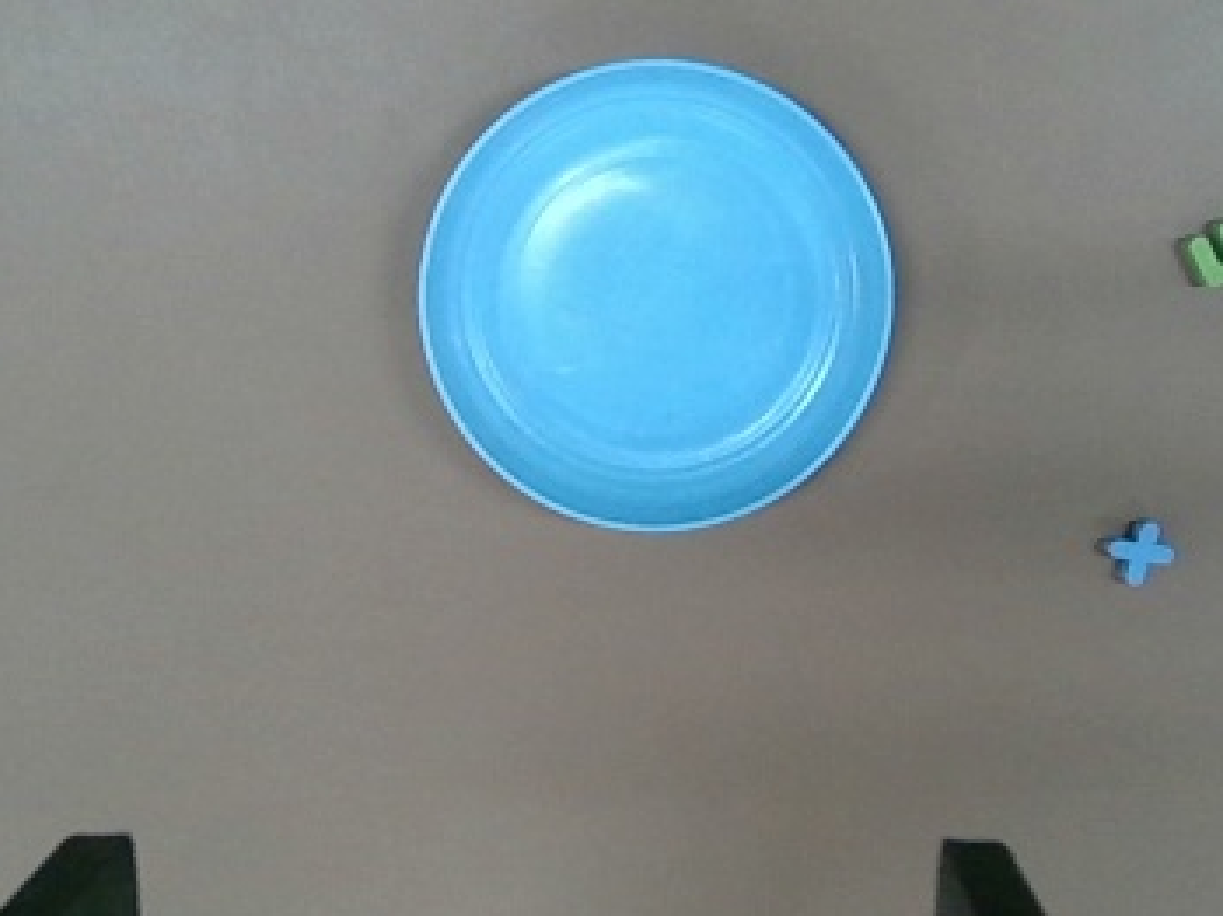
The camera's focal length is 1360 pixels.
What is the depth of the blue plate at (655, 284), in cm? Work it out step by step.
True size ≈ 19.9 cm
Opposite edges: (421, 295), (892, 295)
Apparent size = 892 − 421 = 471 px
Depth = focal length × true size ÷ apparent size = 1360 × 19.9 ÷ 471 = 57.5 cm
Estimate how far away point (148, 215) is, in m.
0.587
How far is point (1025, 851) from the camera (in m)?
0.645
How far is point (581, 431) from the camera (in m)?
0.601
